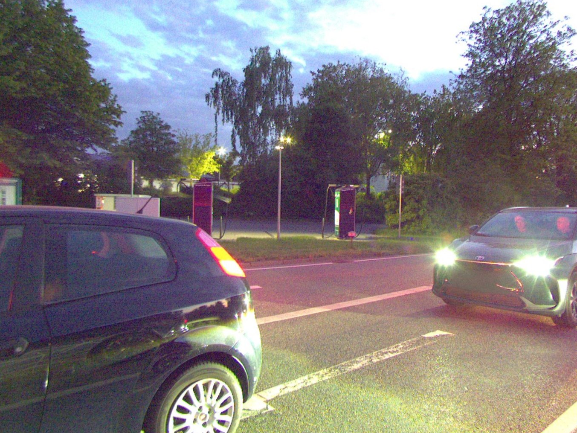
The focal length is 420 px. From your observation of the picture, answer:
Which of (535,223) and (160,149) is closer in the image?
(535,223)

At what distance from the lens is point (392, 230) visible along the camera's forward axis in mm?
23391

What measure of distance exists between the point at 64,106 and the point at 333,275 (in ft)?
52.7

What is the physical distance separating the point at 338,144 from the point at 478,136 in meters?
10.9

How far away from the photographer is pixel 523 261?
5496 mm

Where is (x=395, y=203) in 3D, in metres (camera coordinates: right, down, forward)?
(5.94, -0.71, 23.39)

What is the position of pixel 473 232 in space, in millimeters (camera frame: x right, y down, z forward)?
(3126, 264, 7160)

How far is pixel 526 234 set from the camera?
22.4 feet

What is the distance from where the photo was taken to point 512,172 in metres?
33.1

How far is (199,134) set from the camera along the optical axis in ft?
232

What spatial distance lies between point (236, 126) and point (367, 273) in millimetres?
27946

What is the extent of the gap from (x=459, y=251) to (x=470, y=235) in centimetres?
76

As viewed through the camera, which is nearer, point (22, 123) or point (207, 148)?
point (22, 123)

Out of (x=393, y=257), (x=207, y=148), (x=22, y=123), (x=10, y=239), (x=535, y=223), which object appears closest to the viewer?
(x=10, y=239)

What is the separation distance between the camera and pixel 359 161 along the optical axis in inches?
1442

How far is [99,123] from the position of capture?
20.6 metres

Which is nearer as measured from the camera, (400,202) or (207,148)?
(400,202)

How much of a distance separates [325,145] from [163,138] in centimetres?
1915

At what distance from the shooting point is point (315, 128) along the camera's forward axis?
37.1m

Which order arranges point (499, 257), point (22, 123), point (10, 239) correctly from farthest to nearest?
point (22, 123) → point (499, 257) → point (10, 239)

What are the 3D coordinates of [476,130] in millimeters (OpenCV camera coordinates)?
(16727, -7363, 37599)

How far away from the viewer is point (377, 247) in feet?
52.0

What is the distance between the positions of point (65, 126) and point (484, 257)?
841 inches
